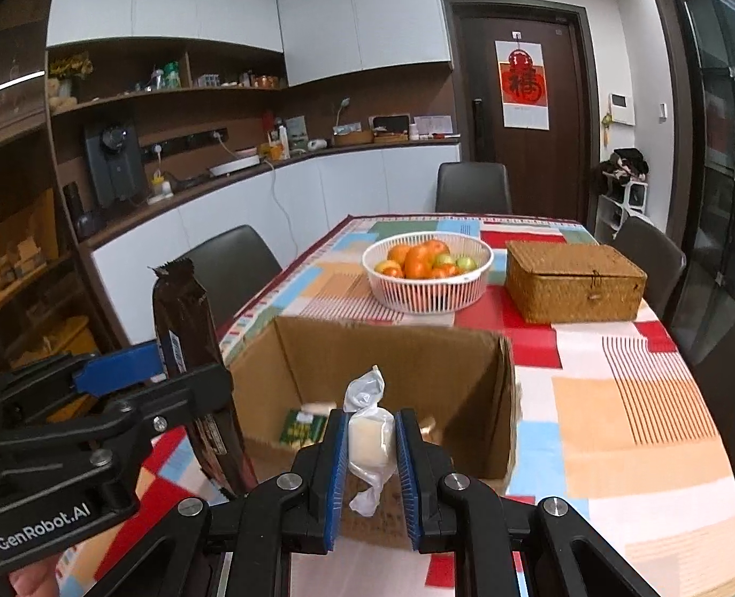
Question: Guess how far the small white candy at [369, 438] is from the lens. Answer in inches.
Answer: 4.0

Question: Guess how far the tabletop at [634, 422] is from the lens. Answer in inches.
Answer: 11.5

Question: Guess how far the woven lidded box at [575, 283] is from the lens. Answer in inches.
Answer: 18.1

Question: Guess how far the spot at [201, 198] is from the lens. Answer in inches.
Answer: 44.7

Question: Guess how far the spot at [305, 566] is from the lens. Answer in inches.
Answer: 8.9

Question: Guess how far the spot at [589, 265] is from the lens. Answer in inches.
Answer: 18.8

